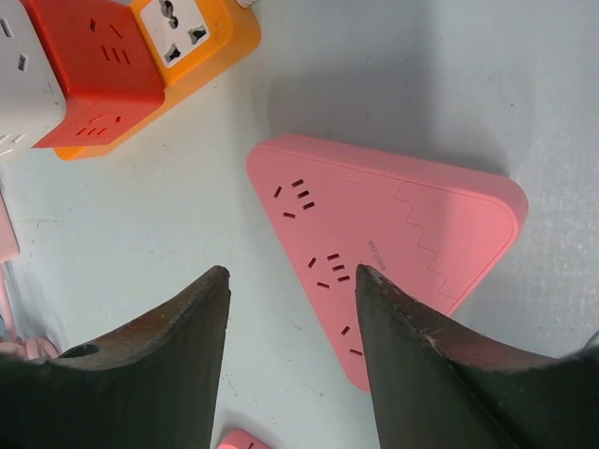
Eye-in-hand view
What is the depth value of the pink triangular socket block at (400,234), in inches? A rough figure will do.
7 inches
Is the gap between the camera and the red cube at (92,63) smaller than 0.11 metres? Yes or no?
no
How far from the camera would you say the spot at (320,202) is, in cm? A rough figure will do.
20 centimetres
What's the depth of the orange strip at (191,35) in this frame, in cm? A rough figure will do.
21 centimetres
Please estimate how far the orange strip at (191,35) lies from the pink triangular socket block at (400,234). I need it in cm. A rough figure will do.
15 centimetres
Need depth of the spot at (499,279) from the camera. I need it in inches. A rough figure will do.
9 inches
